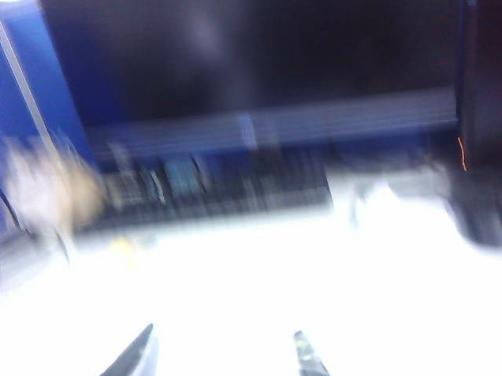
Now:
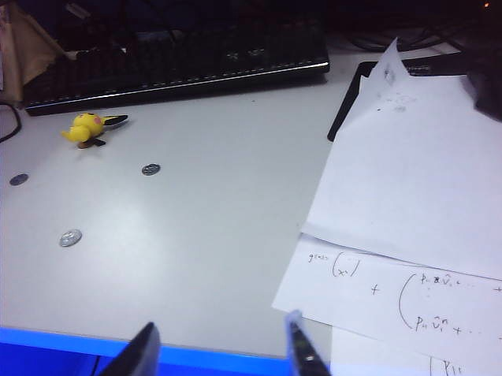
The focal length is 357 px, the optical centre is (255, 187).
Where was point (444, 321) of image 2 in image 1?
out of view
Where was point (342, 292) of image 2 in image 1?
out of view
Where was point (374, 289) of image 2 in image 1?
out of view
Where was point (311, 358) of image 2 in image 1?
on the gripper
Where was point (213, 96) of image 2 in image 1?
[233, 220]
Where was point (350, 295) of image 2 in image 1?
out of view
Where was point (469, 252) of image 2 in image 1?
out of view
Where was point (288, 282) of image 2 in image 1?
out of view
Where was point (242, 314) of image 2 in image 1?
out of view
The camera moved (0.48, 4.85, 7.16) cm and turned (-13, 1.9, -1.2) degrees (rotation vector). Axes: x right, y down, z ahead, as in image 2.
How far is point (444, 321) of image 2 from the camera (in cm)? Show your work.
Same point in image 1: out of view, so can't triangulate
Depth ≈ 21.1 cm
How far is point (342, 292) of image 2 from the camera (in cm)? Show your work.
Same point in image 1: out of view, so can't triangulate
Depth ≈ 23.4 cm
